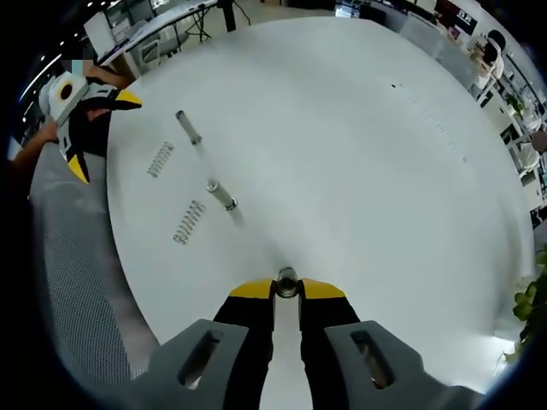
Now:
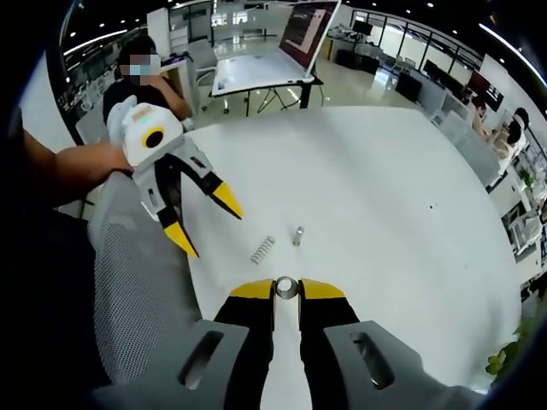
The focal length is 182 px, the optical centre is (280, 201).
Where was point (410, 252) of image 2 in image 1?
[373, 127]
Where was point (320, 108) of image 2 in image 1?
[248, 27]
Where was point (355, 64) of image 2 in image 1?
[311, 5]
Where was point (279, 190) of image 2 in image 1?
[186, 98]
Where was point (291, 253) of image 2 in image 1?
[191, 151]
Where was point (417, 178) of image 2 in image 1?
[370, 61]
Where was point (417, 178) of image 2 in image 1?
[370, 60]
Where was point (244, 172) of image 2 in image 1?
[156, 99]
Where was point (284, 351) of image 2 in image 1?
[193, 288]
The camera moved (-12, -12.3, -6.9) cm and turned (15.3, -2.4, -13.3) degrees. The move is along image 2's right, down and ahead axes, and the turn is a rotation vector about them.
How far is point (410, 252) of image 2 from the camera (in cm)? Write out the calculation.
In image 1: (373, 127)
Lens distortion: too large to triangulate
Depth by eye ≈ 30.8 cm
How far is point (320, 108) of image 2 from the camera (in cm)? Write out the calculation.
In image 1: (248, 27)
Lens distortion: too large to triangulate
Depth by eye ≈ 59.0 cm
